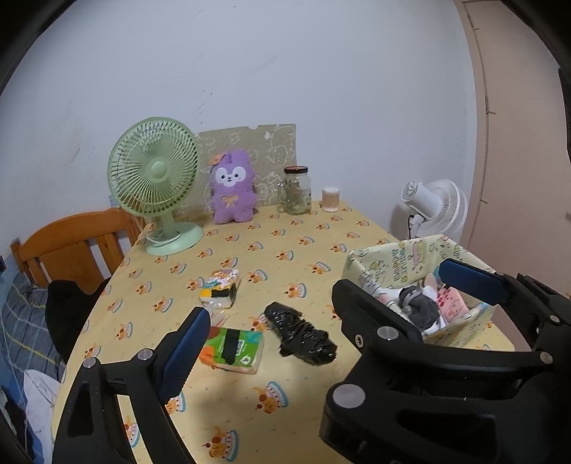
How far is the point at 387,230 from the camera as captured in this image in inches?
36.37

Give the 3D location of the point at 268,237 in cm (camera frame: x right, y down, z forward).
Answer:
(-4.7, -2.9, 53.0)

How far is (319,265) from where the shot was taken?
0.42 meters

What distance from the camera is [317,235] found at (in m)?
0.53

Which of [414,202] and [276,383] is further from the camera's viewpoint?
[414,202]

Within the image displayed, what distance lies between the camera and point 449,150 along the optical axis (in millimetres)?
796

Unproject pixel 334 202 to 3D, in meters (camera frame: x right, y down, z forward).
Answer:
(0.143, -0.146, 0.664)

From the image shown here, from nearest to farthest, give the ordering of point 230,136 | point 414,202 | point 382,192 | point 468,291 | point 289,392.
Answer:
point 468,291, point 289,392, point 230,136, point 414,202, point 382,192

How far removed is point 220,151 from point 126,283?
47.1 cm

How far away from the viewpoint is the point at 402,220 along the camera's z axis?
92.1 cm

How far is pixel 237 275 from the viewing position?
36.6 centimetres

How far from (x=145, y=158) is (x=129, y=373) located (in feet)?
1.41

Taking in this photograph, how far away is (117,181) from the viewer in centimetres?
32.4

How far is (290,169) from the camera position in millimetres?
603

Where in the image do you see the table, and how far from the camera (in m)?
[286,246], 0.491 m

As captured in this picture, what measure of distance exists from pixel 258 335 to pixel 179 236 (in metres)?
0.38

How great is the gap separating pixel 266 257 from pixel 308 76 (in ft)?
1.99

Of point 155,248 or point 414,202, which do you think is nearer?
point 155,248
